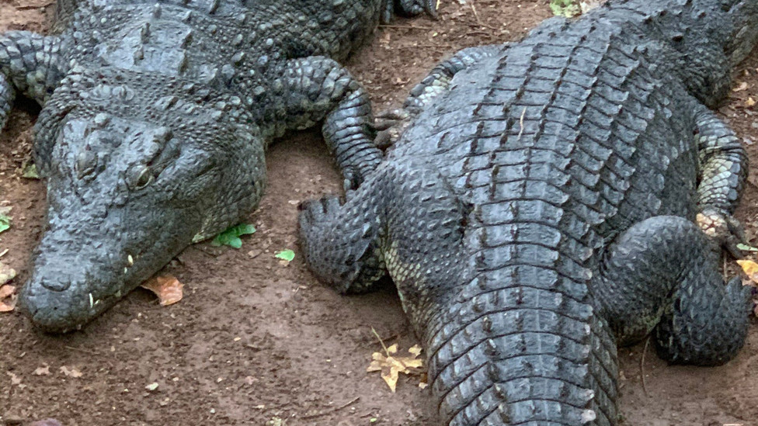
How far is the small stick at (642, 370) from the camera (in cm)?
417.6
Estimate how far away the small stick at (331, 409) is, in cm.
385.7
